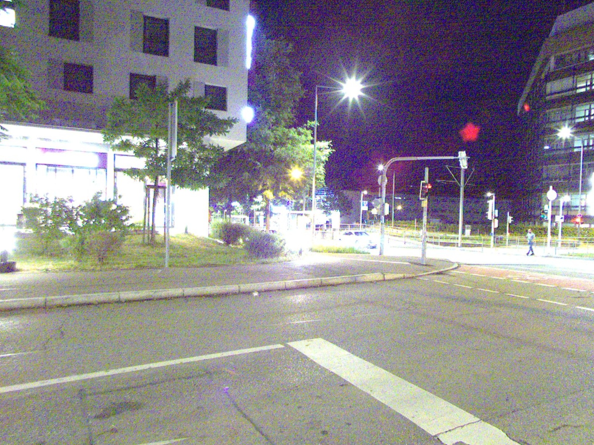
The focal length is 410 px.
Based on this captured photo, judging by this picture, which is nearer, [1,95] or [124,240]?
[1,95]

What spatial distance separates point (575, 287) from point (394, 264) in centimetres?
488

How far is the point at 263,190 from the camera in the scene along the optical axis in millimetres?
30014

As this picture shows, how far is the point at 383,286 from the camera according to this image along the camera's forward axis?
916 centimetres

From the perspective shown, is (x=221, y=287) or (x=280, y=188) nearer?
(x=221, y=287)

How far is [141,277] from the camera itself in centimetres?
793

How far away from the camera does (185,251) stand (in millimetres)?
12414

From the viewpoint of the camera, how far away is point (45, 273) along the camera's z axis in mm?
7666

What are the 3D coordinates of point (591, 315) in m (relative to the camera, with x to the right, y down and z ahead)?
(4.85, 1.47, 6.77)

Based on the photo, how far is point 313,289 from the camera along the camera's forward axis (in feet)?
27.0

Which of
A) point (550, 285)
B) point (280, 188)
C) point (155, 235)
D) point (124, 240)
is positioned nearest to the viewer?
point (550, 285)

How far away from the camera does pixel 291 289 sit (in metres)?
8.25

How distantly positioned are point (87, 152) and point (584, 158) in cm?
6004

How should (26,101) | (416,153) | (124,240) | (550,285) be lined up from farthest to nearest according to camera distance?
(416,153)
(124,240)
(550,285)
(26,101)

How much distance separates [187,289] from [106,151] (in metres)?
14.5

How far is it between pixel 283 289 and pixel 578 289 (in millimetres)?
6828

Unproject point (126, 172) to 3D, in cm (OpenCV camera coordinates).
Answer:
(-586, -166, 1399)

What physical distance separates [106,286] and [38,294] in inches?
39.7

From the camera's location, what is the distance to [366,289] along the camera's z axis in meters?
8.56

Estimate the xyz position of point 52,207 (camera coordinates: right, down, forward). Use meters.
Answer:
(-6.64, -0.39, 10.99)

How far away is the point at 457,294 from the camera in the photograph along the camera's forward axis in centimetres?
832

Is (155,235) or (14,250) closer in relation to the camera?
(14,250)

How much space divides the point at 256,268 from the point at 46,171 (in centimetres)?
1408
